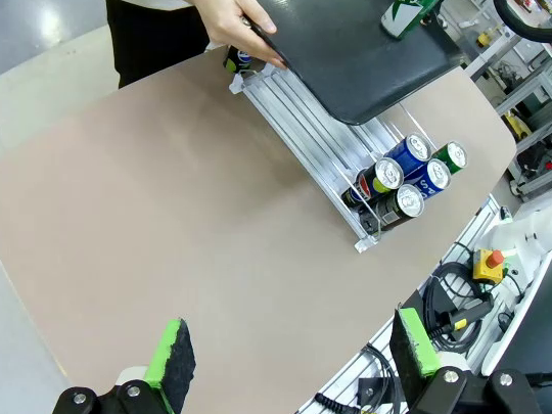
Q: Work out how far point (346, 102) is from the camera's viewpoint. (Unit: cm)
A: approx. 47.1cm
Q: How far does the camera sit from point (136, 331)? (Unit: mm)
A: approx. 469mm
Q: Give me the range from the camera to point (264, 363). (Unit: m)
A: approx. 0.511m
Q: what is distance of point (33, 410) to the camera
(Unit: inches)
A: approx. 38.5in
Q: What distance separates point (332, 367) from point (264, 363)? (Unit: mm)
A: approx. 114mm
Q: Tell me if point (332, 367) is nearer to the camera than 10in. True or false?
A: false
